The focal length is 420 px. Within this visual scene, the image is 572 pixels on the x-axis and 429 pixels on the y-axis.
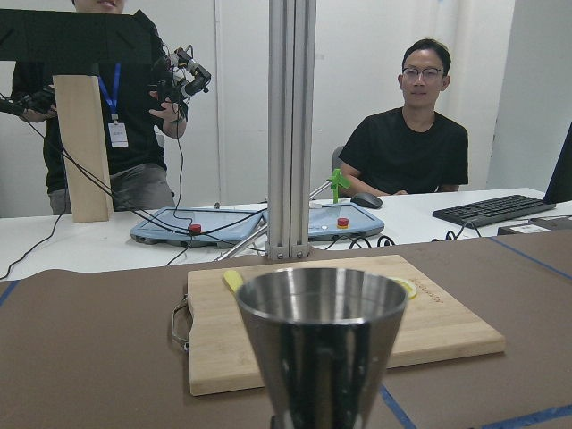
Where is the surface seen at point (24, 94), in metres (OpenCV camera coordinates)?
(-0.903, -0.423, 1.427)

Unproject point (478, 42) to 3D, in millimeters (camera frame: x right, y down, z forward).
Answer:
(1065, -968, 2299)

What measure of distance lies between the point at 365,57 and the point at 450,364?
248.9 centimetres

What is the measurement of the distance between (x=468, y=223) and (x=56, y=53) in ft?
3.87

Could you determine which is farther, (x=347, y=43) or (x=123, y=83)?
(x=347, y=43)

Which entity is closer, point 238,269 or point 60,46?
point 238,269

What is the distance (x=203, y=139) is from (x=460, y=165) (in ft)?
4.78

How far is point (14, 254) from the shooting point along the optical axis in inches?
37.36

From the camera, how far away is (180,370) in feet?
1.35

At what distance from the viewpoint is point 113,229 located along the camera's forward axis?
1120mm

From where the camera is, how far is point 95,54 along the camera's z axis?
1060 mm

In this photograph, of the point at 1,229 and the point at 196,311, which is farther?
the point at 1,229

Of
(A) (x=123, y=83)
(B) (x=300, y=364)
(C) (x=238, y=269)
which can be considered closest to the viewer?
(B) (x=300, y=364)

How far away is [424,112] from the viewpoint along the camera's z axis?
5.478ft

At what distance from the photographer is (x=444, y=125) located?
1708mm

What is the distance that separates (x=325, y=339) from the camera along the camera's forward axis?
0.514ft

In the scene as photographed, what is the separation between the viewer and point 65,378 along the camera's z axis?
0.40 m

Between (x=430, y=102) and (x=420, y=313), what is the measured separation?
1.35 m

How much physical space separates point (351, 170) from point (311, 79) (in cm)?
123.7

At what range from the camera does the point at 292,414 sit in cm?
16.9

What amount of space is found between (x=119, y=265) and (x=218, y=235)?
22.9cm

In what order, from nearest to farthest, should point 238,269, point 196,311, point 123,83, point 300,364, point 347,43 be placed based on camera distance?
1. point 300,364
2. point 196,311
3. point 238,269
4. point 123,83
5. point 347,43

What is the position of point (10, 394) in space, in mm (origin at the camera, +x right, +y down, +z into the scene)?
(-251, 162, 375)
